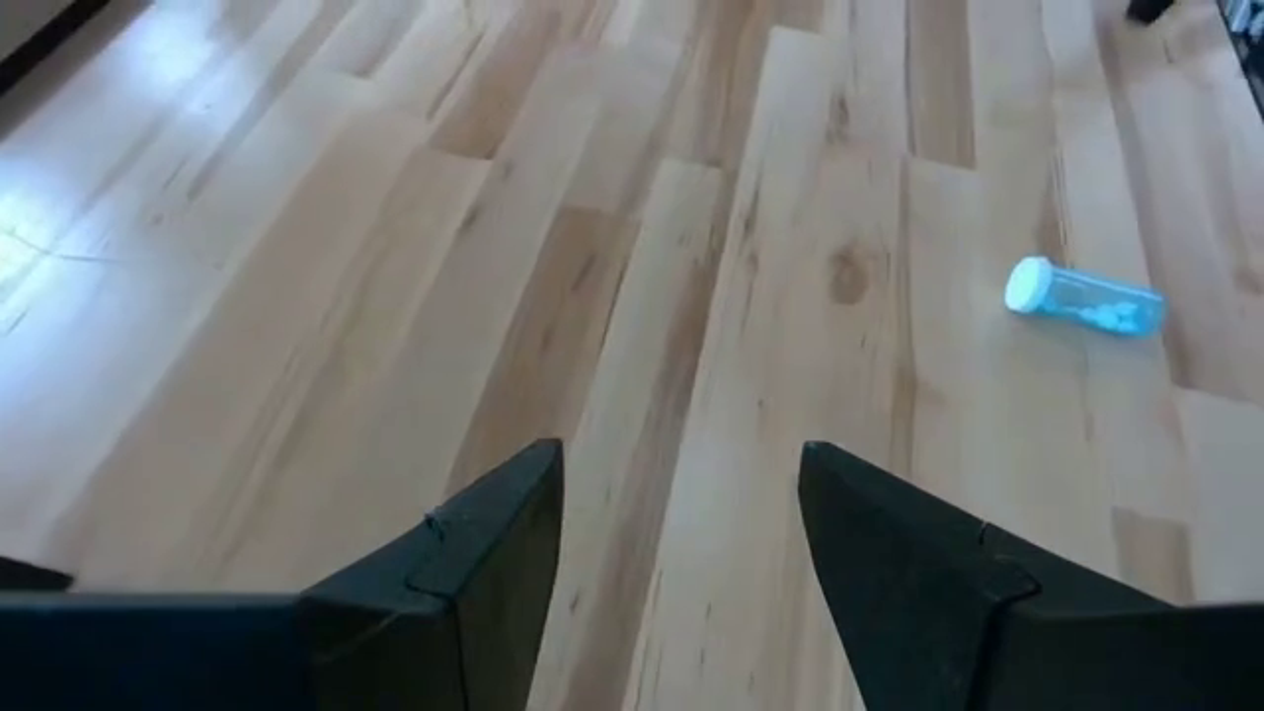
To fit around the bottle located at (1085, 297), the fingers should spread 2.4 cm.
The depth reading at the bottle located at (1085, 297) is 29.9 cm.
